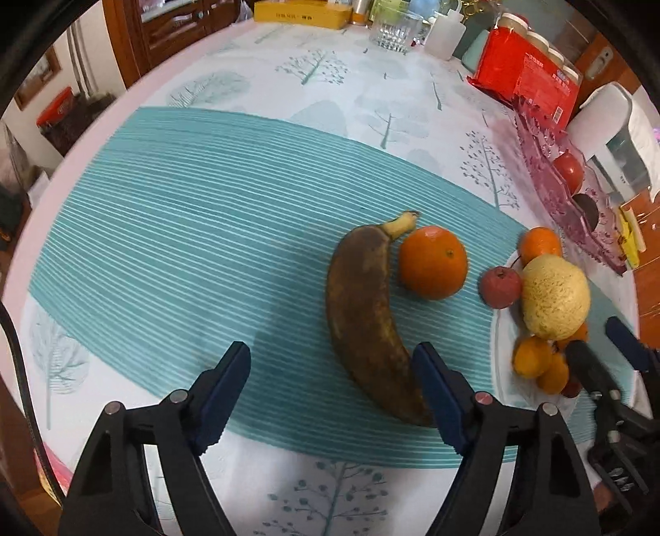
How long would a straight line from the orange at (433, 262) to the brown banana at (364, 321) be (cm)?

5.1 cm.

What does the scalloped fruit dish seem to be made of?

Translucent glass or plastic

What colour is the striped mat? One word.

Teal

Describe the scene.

A gripper reaches over a table whose white cloth is printed with trees, with a striped placemat on top. An overripe banana and an orange fruit lie on the mat, next to a plate holding more fruit. A fruit dish, a red package of jars and other household items stand toward the far edge of the table.

